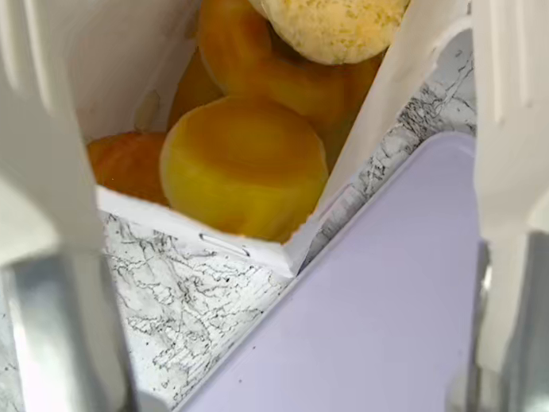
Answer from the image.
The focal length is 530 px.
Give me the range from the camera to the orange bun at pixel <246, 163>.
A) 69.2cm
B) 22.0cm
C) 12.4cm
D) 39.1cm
B)
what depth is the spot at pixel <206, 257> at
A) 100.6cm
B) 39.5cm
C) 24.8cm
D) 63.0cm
B)
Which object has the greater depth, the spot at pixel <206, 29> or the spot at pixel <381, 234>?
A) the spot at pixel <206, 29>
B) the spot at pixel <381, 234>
B)
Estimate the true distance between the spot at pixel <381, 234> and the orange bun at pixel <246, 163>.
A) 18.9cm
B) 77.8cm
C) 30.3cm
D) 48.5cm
A)
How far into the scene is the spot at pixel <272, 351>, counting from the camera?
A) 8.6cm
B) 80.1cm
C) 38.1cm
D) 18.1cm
C)
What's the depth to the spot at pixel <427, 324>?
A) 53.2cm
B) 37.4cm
B)
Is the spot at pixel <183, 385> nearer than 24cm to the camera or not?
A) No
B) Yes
A)
